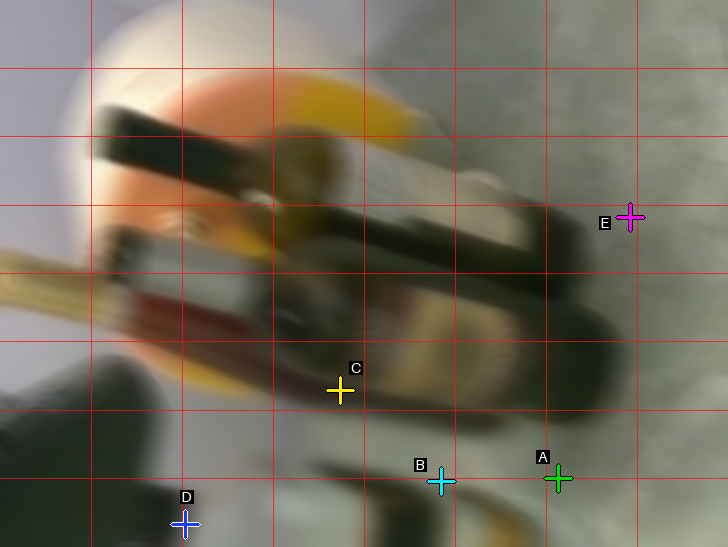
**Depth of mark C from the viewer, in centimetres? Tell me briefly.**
I'd say 68.6 cm.

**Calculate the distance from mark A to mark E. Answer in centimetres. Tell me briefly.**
Just about 16.3 cm.

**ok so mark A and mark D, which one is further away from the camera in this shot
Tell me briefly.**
Mark A, by depth.

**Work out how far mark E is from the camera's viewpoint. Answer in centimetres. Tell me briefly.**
Depth: 68.4 cm.

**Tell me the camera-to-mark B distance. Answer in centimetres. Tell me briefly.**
Maybe 77.3 cm.

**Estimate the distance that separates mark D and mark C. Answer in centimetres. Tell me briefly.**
Around 15.2 cm, point to point.

